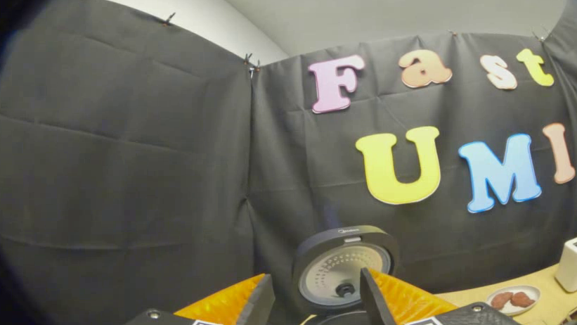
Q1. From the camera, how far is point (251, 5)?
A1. ~1.997 m.

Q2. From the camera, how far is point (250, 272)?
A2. ~0.936 m.

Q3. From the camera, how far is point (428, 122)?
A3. ~0.797 m.

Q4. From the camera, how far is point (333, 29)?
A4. ~2.430 m.

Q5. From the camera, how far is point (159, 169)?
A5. ~0.743 m.

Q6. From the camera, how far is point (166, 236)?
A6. ~0.689 m.

